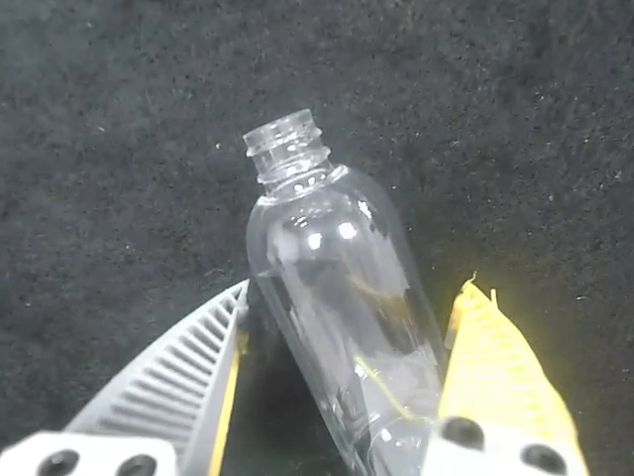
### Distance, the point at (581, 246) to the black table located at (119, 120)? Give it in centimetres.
Somewhere around 15.2 cm.

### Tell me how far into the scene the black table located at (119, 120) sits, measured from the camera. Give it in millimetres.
I'd say 124 mm.

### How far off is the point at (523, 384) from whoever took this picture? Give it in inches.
Close to 3.6 in.

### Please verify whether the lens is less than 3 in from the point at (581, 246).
Nope

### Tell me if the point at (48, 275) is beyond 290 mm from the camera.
Nope

